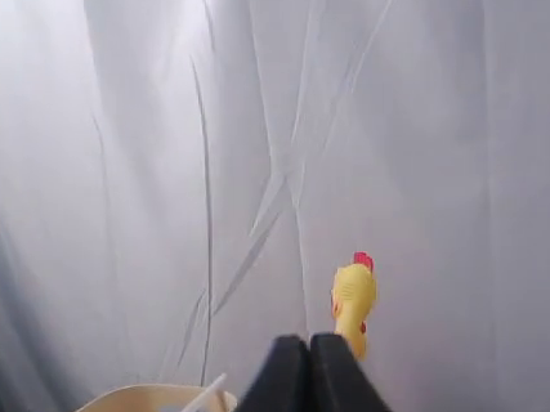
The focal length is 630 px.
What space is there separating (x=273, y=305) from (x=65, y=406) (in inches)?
19.26

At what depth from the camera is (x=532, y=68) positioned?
708 mm

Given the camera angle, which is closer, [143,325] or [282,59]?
[282,59]

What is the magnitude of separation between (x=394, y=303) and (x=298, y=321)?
14.0 cm

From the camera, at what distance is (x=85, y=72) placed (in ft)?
3.07

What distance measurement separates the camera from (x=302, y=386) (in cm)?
9.5

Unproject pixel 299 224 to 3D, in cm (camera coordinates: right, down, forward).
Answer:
(3.3, 2.5, 85.2)

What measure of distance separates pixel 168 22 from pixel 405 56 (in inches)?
13.02

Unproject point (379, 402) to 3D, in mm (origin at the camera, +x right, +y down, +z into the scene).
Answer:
(15, 28, 89)

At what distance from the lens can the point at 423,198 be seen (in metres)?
0.78

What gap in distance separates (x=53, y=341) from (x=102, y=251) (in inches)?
7.60

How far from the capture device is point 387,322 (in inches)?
32.32

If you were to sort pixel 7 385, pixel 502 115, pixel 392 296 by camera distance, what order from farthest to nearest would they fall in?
pixel 7 385 > pixel 392 296 > pixel 502 115

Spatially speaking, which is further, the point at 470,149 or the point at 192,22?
the point at 192,22

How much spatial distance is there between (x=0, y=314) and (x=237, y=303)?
0.51m

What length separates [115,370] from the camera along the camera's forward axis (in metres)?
1.00

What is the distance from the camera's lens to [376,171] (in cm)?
80.1

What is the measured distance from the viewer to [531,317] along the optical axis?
74.8 centimetres

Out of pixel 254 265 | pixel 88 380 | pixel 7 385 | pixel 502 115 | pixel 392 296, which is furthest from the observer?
pixel 7 385

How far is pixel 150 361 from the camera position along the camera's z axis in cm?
96.7

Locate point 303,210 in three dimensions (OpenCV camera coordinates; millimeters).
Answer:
(38, 6, 847)

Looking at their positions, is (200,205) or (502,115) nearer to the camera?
(502,115)

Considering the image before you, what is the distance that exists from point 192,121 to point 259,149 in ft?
0.35
